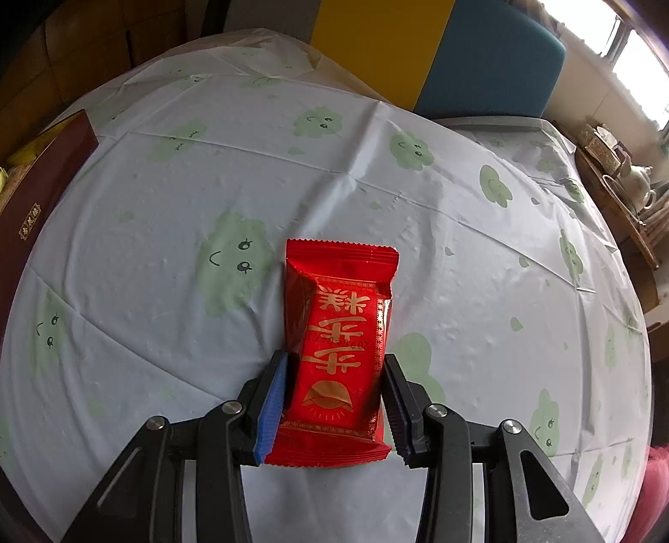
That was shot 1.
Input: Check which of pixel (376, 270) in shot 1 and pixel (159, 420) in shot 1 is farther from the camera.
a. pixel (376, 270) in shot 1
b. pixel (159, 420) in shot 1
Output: a
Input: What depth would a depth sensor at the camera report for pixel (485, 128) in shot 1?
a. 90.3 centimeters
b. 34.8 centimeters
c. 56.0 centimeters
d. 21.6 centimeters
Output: c
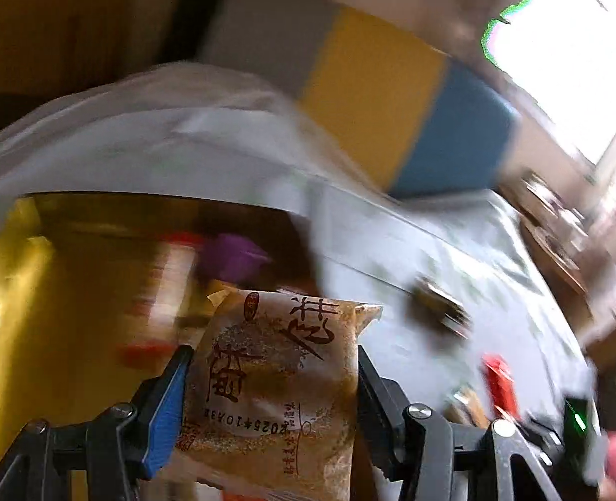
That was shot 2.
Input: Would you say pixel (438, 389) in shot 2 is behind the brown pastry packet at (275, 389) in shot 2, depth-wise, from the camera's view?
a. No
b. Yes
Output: b
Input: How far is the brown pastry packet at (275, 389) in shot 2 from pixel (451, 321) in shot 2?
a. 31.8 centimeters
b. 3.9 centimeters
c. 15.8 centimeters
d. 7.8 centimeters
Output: a
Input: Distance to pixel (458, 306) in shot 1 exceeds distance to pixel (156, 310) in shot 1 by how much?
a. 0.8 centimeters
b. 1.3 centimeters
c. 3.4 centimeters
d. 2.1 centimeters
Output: c
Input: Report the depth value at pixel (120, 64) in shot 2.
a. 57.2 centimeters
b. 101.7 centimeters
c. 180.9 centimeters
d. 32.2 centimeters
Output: b
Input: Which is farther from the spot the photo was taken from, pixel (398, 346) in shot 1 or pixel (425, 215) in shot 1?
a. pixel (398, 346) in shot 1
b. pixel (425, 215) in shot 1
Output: b
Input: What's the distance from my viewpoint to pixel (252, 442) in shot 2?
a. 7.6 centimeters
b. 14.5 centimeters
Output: a
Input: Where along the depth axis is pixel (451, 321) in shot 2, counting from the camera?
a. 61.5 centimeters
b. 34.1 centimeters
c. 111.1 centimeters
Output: b
